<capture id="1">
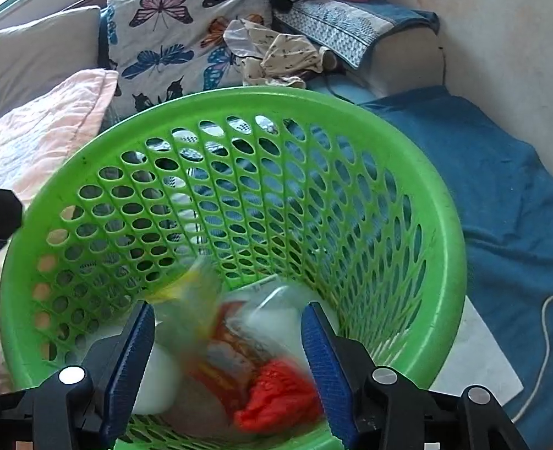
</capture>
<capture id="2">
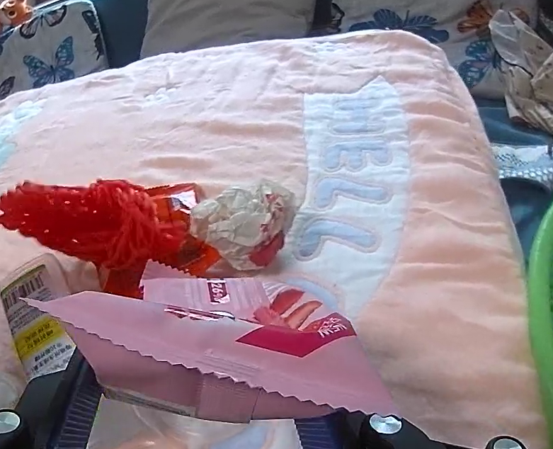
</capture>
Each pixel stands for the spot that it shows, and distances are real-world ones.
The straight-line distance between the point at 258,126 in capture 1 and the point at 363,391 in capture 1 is 23cm.
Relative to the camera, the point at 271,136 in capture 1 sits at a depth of 27cm.
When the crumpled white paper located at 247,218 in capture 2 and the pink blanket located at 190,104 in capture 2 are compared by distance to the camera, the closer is the crumpled white paper.
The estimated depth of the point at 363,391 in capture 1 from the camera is 8cm.
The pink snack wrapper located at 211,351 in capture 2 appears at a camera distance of 8cm.
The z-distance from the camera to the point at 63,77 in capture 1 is 93cm.
